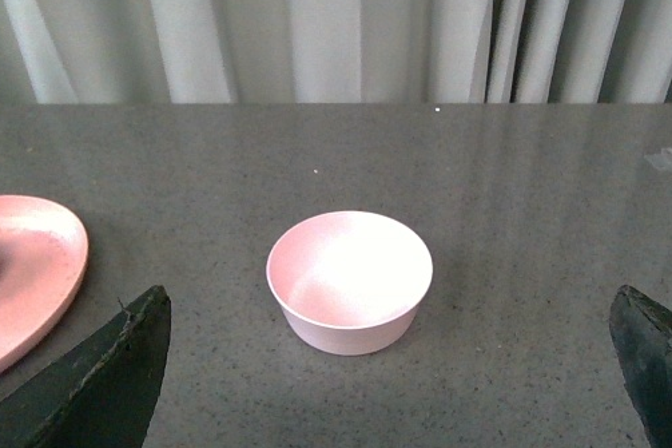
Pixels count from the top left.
how much further does the gripper need to advance to be level with the plate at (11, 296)
Measure in cm. Answer: 23.6 cm
The bowl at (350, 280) — how far ahead of the fingertips along the approach axis, in cm? Answer: 26.2 cm
left or right of the jaws: the plate Answer: left
lateral delta fingertips to the bowl
Measure in cm. Answer: left by 0.5 cm
